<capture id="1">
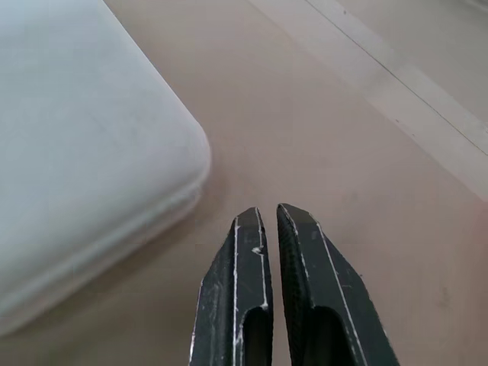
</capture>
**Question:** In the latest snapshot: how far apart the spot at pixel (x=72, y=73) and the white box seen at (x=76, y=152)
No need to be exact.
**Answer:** 0.03 metres.

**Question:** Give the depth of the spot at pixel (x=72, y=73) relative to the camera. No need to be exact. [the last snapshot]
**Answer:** 0.10 metres.

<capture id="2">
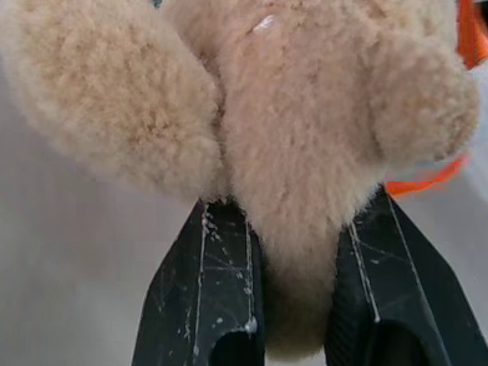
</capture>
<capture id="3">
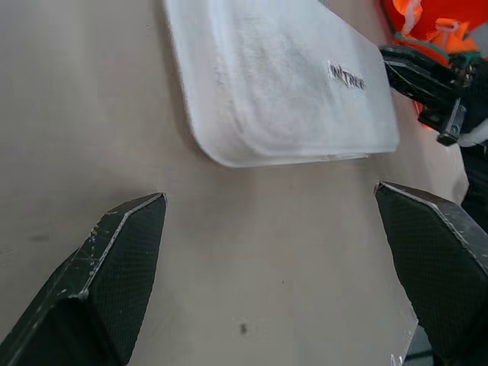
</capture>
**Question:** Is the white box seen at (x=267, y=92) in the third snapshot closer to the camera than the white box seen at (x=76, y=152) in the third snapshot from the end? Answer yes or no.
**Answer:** No.

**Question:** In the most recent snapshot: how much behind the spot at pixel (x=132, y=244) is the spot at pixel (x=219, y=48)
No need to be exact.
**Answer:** 0.03 metres.

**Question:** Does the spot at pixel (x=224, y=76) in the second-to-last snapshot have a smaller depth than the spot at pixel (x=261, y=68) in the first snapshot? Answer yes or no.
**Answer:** Yes.

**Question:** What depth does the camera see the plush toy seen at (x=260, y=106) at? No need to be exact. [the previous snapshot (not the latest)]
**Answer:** 0.07 metres.

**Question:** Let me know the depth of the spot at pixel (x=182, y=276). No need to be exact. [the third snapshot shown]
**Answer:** 0.11 metres.

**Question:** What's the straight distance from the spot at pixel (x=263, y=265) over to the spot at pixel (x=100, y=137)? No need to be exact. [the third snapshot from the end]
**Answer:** 0.07 metres.

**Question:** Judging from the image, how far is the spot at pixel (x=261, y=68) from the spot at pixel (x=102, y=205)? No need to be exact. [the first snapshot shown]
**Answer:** 0.11 metres.

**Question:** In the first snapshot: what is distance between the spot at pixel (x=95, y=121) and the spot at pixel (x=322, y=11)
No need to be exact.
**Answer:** 0.16 metres.

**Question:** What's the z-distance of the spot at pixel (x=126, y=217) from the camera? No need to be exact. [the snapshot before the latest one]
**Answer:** 0.14 metres.

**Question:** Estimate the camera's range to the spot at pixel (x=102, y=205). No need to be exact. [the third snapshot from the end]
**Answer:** 0.09 metres.

